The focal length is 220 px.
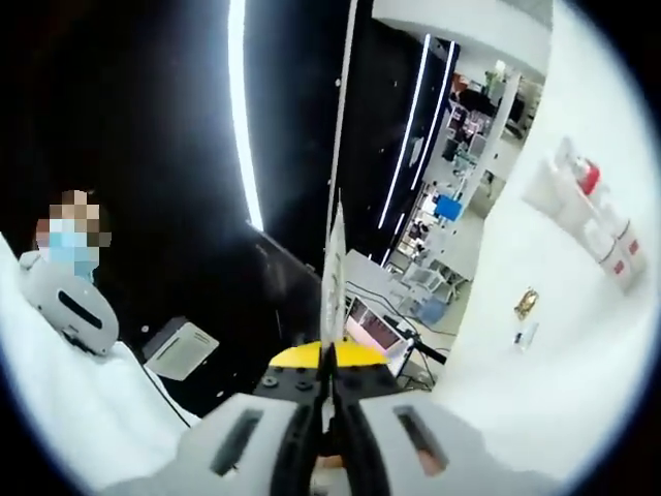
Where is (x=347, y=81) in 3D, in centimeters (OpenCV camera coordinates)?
(23.6, -211.2, 216.5)

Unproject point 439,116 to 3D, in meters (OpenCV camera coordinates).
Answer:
(2.872, -3.394, 4.347)

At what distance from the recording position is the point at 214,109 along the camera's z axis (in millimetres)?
1349

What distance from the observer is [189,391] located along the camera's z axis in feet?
8.748

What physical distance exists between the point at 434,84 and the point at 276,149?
4.760 metres

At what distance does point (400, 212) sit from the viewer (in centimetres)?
580.9

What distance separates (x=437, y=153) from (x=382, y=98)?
8.900 ft

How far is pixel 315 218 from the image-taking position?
347.9 cm

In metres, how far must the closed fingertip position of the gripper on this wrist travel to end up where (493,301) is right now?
0.568

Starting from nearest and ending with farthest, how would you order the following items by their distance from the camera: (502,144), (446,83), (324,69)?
(502,144) < (324,69) < (446,83)

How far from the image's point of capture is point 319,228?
146.95 inches

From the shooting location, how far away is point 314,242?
3.889 meters

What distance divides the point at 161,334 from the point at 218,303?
36.84 inches

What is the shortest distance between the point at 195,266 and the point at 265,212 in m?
1.079

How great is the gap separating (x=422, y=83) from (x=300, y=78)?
11.651 feet

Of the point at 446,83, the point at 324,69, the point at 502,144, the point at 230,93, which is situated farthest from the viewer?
the point at 446,83

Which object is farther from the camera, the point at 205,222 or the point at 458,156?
the point at 458,156

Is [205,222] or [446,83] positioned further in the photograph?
[446,83]

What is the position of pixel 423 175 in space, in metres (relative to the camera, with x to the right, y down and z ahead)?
(2.607, -1.965, 5.321)

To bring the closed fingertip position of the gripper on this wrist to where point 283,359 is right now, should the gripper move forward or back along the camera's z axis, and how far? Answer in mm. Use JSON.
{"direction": "back", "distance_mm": 42}

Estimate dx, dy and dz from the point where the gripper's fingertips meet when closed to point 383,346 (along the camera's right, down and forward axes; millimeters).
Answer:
(193, 319, 604)

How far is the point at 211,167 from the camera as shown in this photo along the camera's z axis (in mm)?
1669

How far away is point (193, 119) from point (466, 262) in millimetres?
3419

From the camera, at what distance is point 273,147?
2.088 m

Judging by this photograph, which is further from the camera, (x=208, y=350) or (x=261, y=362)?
(x=261, y=362)

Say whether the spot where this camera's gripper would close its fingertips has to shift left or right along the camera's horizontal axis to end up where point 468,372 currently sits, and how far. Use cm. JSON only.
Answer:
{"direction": "right", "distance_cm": 31.5}

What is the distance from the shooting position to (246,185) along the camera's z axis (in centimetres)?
180.4
